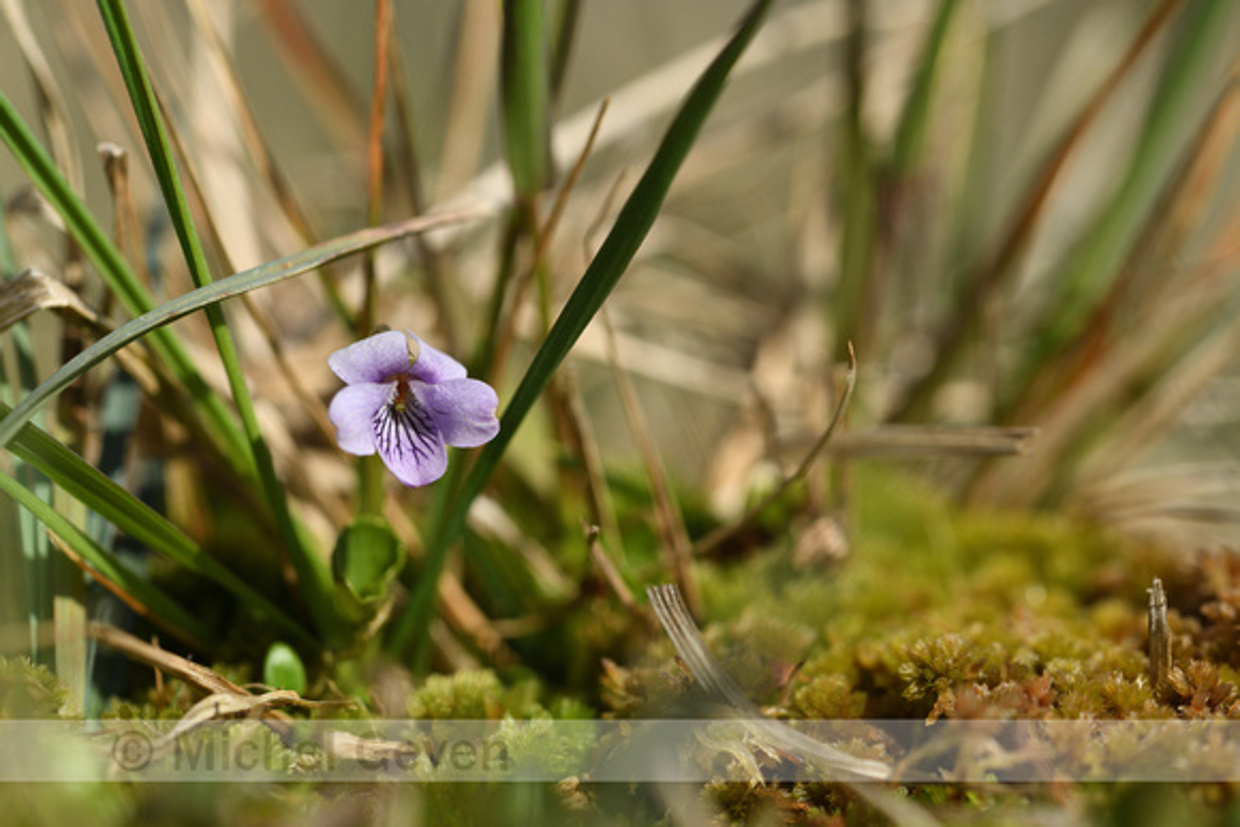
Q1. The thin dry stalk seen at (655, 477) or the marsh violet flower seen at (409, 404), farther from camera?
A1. The thin dry stalk.

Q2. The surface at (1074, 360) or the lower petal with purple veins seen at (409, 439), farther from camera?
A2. The surface at (1074, 360).

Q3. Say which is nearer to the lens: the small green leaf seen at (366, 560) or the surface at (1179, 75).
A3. The small green leaf seen at (366, 560).

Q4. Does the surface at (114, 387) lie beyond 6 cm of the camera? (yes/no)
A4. Yes.

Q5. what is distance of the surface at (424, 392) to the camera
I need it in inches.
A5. 3.9 in.

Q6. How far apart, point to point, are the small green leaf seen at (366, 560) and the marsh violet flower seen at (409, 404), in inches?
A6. 0.5 in.

